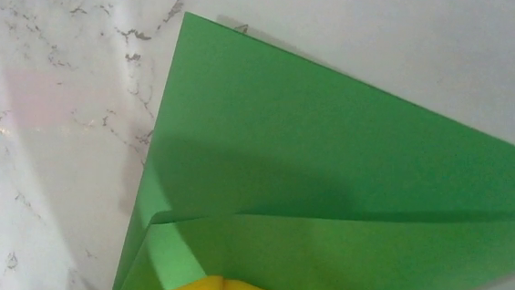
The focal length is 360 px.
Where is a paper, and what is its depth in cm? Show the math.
Location: (264, 131)
Opposite edges: (147, 162), (506, 256)
Size in pixels = √((506 − 147)² + (256 − 162)²) = 371 px
Physical size ≈ 8.5 cm
Depth = focal length × physical size ÷ size in pixels = 360 × 8.5 ÷ 371 = 8.2 cm
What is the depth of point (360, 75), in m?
0.069
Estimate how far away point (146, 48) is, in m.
0.104
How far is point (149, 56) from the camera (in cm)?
10.4
